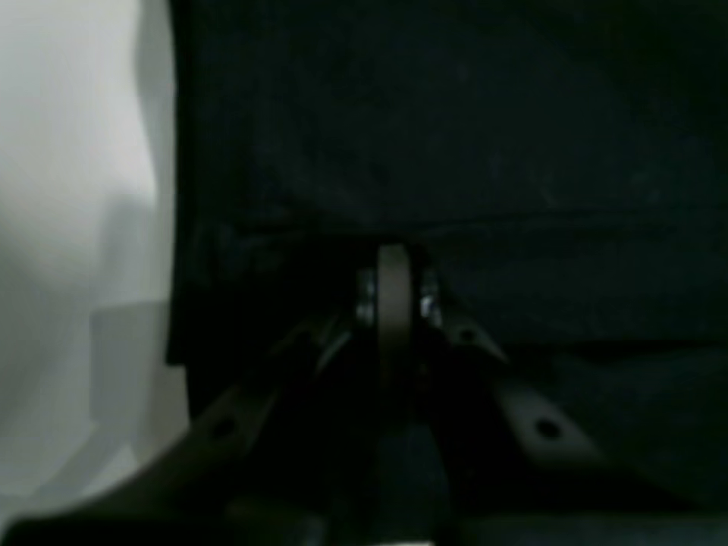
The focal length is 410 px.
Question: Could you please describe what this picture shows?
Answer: A dark, folded piece of fabric lies on a pale surface, with the dark, blurry parts of a gripper reaching in from the bottom of the view.

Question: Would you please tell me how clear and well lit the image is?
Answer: The image is dim and rather blurry, especially around the gripper.

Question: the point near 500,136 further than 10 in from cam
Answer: no

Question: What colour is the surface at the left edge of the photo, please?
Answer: It is a pale, whitish grey.

